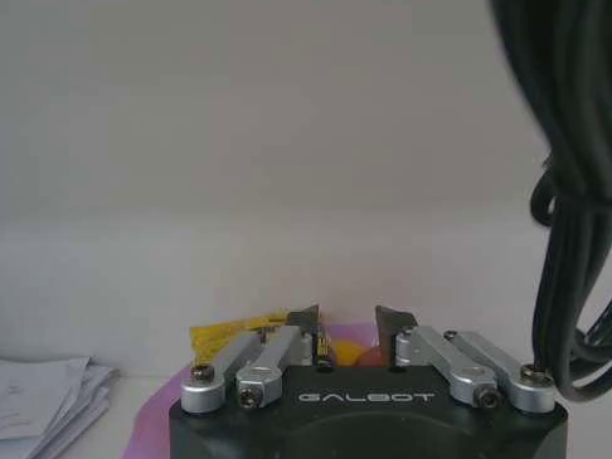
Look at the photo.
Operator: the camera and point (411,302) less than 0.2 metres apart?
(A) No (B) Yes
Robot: A
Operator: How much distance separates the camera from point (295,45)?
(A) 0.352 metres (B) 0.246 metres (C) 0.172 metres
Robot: A
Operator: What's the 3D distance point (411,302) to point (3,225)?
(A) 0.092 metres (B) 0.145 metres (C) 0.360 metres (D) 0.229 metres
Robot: C
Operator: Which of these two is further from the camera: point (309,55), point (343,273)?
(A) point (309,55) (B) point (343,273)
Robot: B
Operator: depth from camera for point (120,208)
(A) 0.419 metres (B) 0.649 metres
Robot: A
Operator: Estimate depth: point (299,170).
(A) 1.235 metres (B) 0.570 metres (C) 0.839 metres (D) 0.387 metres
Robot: D
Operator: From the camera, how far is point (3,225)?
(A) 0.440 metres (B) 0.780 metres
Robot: A
